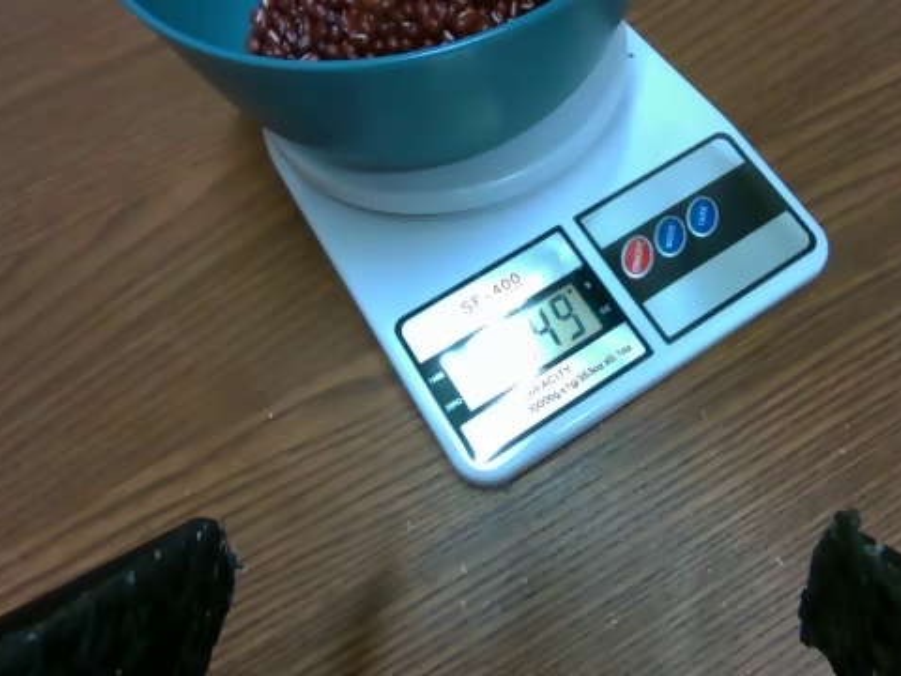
Question: How far is the scale at (547, 299) laterally from where the fingertips are? Tell me briefly.
Answer: Roughly 0.6 centimeters to the right for the scale at (547, 299).

Question: Robot, how far forward along the approach axis is the scale at (547, 299) from your fingertips? Tell me briefly.
Answer: 12.1 centimeters or so.

